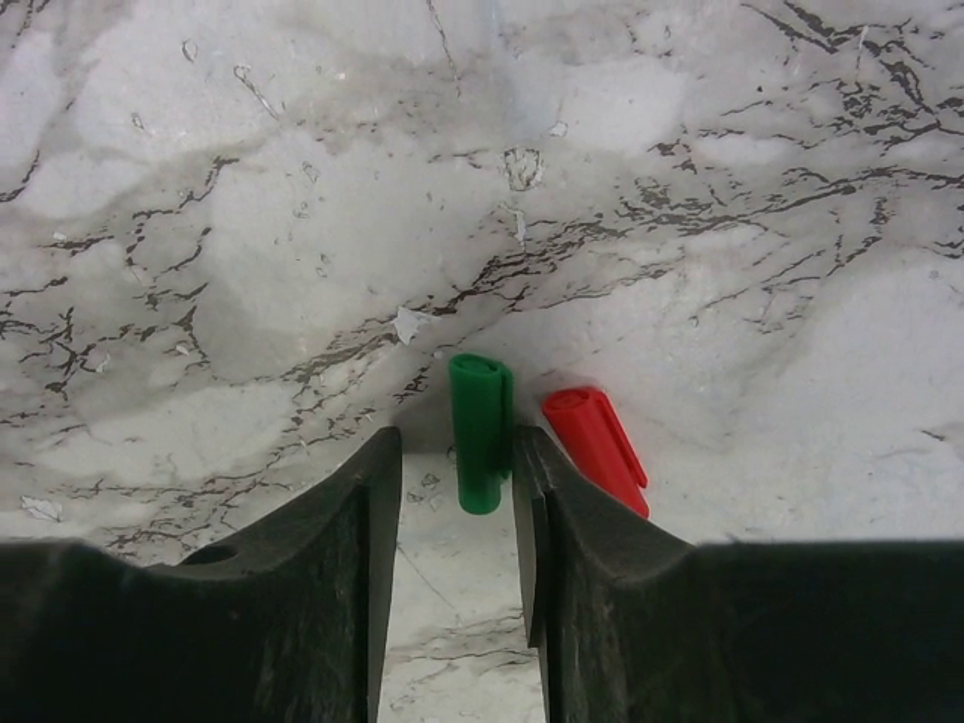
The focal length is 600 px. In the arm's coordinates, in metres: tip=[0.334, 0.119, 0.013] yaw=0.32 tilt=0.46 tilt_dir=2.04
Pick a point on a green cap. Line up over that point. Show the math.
Green cap: pixel (479, 380)
Going straight down, the gripper lands at: (457, 437)
Offset right in the image ≈ 0.006 m
Offset up in the image ≈ 0.019 m
Image right, in the arm's axes = (cos(yaw), sin(yaw)) = (cos(0.32), sin(0.32)) = (0.949, 0.315)
Image up, in the arm's axes = (-sin(yaw), cos(yaw)) = (-0.315, 0.949)
Move = offset right × image right + offset up × image up = 0.006 × (0.949, 0.315) + 0.019 × (-0.315, 0.949) = (0.000, 0.020) m
Goal = tip + move = (0.334, 0.119) + (0.000, 0.020) = (0.334, 0.139) m
Length of the move = √(0.000² + 0.020²) = 0.02000 m
Lined up already (within 0.02 m)? 0.02000 ≥ 0.02, so no
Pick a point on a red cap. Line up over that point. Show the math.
Red cap: pixel (583, 420)
Going straight down, the gripper lands at: (457, 437)
Offset right in the image ≈ 0.030 m
Offset up in the image ≈ 0.008 m
Image right, in the arm's axes = (cos(yaw), sin(yaw)) = (cos(0.32), sin(0.32)) = (0.949, 0.315)
Image up, in the arm's axes = (-sin(yaw), cos(yaw)) = (-0.315, 0.949)
Move = offset right × image right + offset up × image up = 0.030 × (0.949, 0.315) + 0.008 × (-0.315, 0.949) = (0.026, 0.017) m
Goal = tip + move = (0.334, 0.119) + (0.026, 0.017) = (0.360, 0.136) m
Length of the move = √(0.026² + 0.017²) = 0.031 m
Lined up already (within 0.02 m)? 0.031 ≥ 0.02, so no
